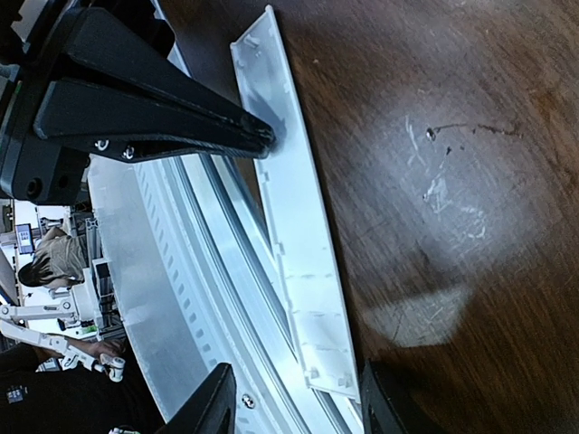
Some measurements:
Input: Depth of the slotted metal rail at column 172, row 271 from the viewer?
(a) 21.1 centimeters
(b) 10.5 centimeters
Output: (a)
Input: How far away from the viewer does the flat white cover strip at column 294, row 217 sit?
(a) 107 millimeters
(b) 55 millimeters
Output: (a)
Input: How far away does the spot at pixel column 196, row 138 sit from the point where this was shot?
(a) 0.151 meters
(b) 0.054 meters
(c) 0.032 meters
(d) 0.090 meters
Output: (d)
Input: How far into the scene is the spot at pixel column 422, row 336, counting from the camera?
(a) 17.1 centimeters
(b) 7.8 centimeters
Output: (b)
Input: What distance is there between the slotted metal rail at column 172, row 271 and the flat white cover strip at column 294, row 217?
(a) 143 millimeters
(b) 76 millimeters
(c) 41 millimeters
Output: (a)
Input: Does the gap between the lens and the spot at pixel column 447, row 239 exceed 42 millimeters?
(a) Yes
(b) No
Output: (a)
